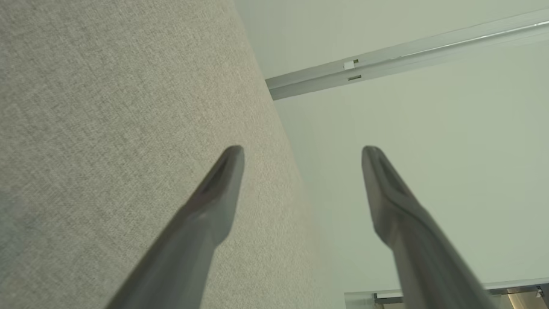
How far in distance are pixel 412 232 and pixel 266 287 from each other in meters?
0.266

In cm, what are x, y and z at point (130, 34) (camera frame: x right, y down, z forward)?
(-9.3, -7.8, 19.1)

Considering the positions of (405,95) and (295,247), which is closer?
(295,247)

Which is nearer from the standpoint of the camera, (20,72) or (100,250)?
(20,72)

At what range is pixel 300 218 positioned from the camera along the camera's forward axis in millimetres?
454

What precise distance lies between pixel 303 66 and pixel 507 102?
0.526m

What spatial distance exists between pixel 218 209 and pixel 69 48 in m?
0.135

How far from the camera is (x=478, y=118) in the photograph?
2.412ft

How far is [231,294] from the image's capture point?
253 mm

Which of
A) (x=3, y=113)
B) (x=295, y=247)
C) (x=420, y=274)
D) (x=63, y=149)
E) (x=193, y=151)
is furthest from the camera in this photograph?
(x=295, y=247)

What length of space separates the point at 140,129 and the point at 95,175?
1.62 inches

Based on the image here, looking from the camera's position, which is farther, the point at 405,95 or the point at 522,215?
the point at 522,215

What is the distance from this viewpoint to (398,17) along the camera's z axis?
627 millimetres

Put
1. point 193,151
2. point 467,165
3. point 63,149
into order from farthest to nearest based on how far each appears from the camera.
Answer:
point 467,165 > point 193,151 > point 63,149

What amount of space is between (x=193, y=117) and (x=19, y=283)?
5.78 inches

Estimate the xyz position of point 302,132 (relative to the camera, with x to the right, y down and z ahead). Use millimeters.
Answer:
(84, -66, 871)

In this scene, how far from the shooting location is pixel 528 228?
90.8cm

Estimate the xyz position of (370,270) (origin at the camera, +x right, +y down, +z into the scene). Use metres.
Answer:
(0.390, 0.470, 1.199)

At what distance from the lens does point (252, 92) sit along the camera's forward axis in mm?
362

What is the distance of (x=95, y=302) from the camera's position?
6.03 inches

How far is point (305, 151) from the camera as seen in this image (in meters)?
0.911

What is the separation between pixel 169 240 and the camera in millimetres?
71
